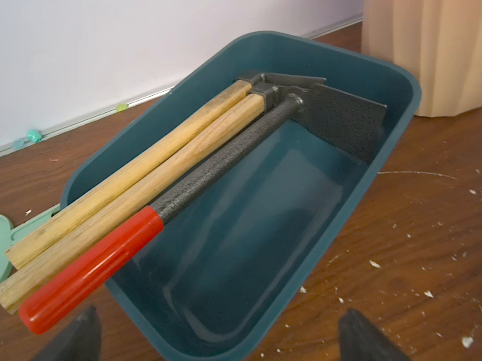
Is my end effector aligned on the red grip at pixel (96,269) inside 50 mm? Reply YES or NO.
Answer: NO.
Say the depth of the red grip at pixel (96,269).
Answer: The red grip at pixel (96,269) sits about 209 mm away.
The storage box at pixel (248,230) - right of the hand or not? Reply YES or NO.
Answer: YES.
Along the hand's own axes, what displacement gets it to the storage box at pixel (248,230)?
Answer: The hand-frame displacement from the fingertips to the storage box at pixel (248,230) is 34 mm right, 114 mm down and 172 mm forward.
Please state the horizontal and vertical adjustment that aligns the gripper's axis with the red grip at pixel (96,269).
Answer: To center the red grip at pixel (96,269) on the tool axis, the gripper moves 90 mm left and 76 mm down.
